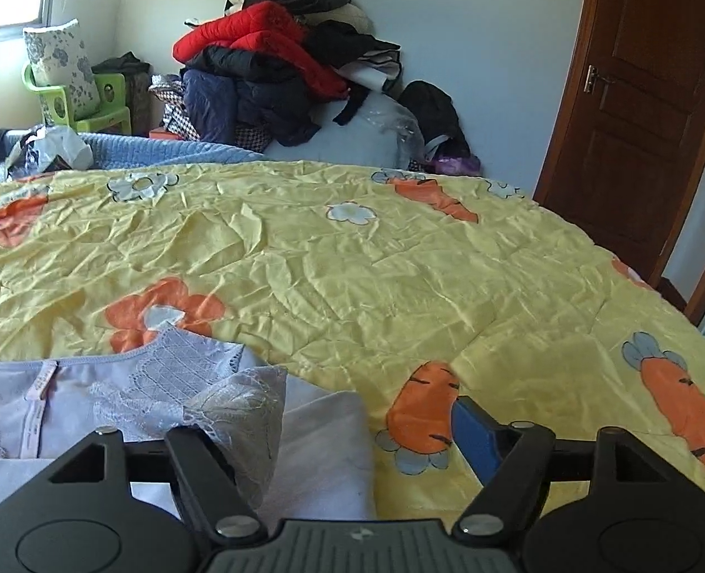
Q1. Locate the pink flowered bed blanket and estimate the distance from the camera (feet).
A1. not found

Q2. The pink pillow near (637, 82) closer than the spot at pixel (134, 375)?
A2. pink pillow not visible

Q3. At what distance from the camera does the spot at pixel (283, 13) appear, in feet? Just the number.
A3. 4.0

Q4. Point to a brown wooden door.
A4. (654, 100)

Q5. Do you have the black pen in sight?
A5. no

Q6. Is a patterned pillow visible?
A6. yes

Q7. Figure out whether the lavender garment near (60, 407) or the spot at pixel (616, 27) is nearer the camera.
A7. lavender garment near (60, 407)

Q8. Distance of the yellow carrot-print bedspread near (365, 267) from the lens, in feet? Just the number.
A8. 1.3

